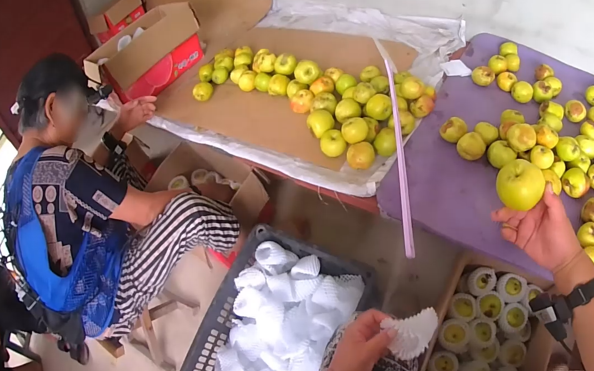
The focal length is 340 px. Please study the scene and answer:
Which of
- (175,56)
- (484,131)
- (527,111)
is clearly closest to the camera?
(484,131)

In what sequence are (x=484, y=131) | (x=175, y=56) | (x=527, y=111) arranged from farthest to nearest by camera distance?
1. (x=175, y=56)
2. (x=527, y=111)
3. (x=484, y=131)

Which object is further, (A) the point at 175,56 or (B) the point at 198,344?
(A) the point at 175,56

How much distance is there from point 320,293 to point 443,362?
1.184 ft

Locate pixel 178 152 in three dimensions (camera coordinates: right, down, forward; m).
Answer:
(-0.471, -0.131, 1.273)

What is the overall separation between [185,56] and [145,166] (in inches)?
19.48

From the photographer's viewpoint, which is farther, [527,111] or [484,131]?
[527,111]

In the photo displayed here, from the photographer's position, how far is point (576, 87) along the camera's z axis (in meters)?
0.797

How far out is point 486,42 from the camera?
983mm

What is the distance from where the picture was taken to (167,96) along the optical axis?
1.189 m

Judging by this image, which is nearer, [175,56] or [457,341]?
[457,341]

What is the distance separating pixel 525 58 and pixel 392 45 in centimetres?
43.5

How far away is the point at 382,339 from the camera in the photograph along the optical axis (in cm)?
42.8

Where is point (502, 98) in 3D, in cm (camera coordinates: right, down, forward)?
(55.8, -26.1, 81.1)

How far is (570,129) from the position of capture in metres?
0.708

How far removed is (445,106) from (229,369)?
0.882 meters

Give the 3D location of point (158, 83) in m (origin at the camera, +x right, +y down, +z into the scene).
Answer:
(-0.541, -0.372, 1.162)

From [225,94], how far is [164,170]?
389mm

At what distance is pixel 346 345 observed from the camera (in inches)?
17.29

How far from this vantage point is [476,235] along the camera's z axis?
0.620m

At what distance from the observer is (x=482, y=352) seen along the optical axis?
2.344 feet

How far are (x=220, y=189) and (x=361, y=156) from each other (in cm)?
50.1

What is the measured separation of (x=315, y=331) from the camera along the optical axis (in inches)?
29.09
